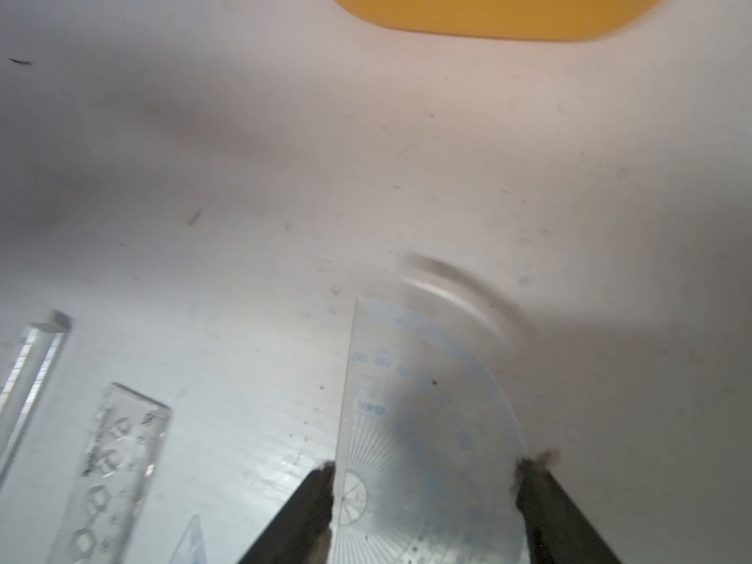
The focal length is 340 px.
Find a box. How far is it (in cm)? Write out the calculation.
Pixel: (495, 14)
Endpoints: (358, 17), (638, 17)
Size in pixels = 638 - 358 = 280 px
True size ≈ 10.6 cm
Distance = focal length · true size / size in pixels = 340 · 10.6 / 280 = 12.9 cm
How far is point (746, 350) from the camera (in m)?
0.113
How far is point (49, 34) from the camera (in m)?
0.161
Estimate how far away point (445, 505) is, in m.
0.119
